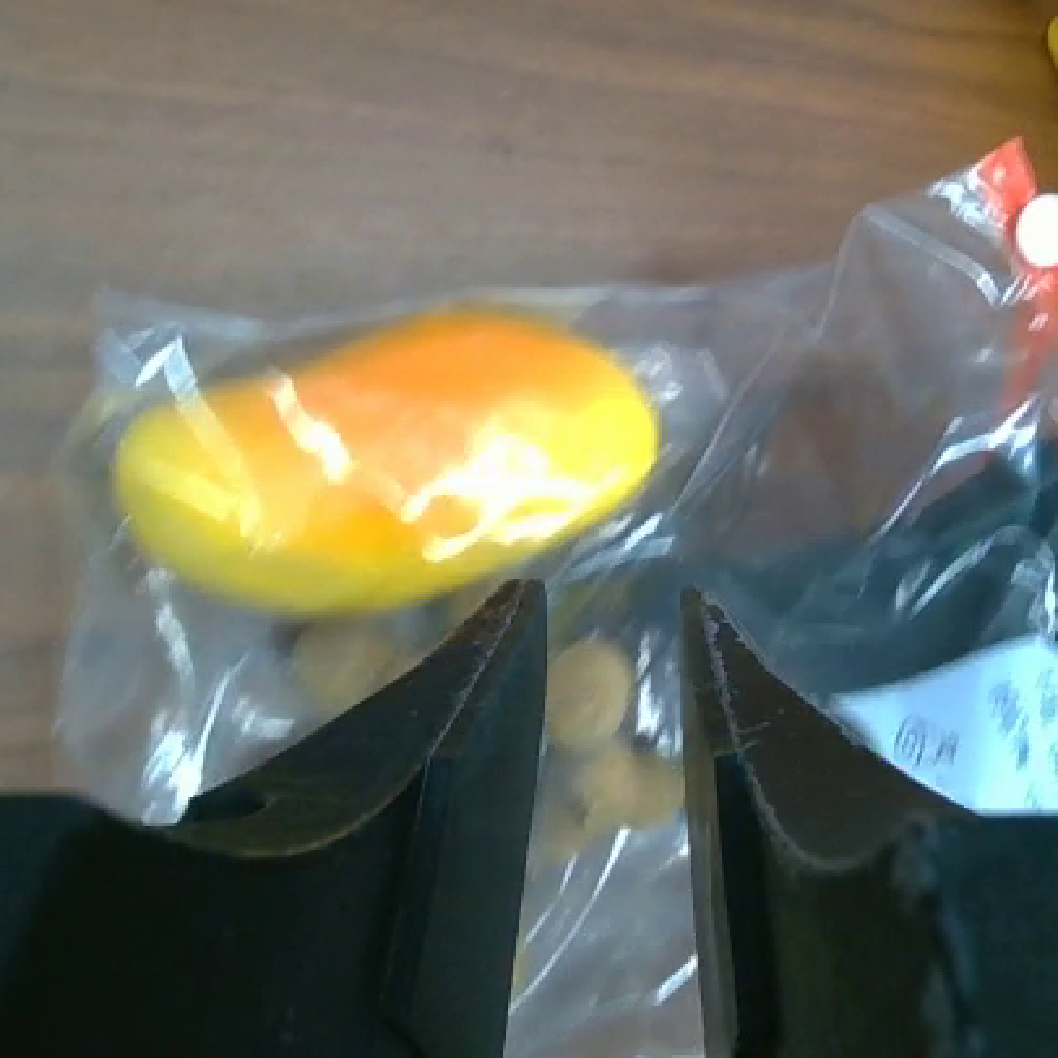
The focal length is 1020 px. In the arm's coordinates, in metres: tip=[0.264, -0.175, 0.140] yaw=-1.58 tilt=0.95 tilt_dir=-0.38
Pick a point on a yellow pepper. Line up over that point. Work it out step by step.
Yellow pepper: at (400, 470)
Going straight down, the gripper lands at: (471, 565)
Gap right in the picture ≈ -0.016 m
Gap up in the picture ≈ 0.019 m
Picture right, in the arm's axes = (cos(yaw), sin(yaw)) = (cos(-1.58), sin(-1.58)) = (-0.009, -1.000)
Picture up, in the arm's axes = (-sin(yaw), cos(yaw)) = (1.000, -0.009)
Move = gap right · picture right + gap up · picture up = -0.016 · (-0.009, -1.000) + 0.019 · (1.000, -0.009) = (0.019, 0.016) m
Target = tip + move = (0.264, -0.175) + (0.019, 0.016) = (0.283, -0.159) m
Distance to move = √(0.019² + 0.016²) = 0.025 m
Lined up before the move (within 0.02 m)? 0.025 ≥ 0.02, so no
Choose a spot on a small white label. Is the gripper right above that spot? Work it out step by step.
Small white label: at (996, 730)
Going straight down, the gripper lands at: (471, 565)
Gap right in the picture ≈ 0.114 m
Gap up in the picture ≈ -0.041 m
Picture right, in the arm's axes = (cos(yaw), sin(yaw)) = (cos(-1.58), sin(-1.58)) = (-0.009, -1.000)
Picture up, in the arm's axes = (-sin(yaw), cos(yaw)) = (1.000, -0.009)
Move = gap right · picture right + gap up · picture up = 0.114 · (-0.009, -1.000) + (-0.041) · (1.000, -0.009) = (-0.042, -0.114) m
Target = tip + move = (0.264, -0.175) + (-0.042, -0.114) = (0.222, -0.289) m
Distance to move = √((-0.042)² + (-0.114)²) = 0.121 m
Lined up (within 0.02 m)? 0.121 ≥ 0.02, so no
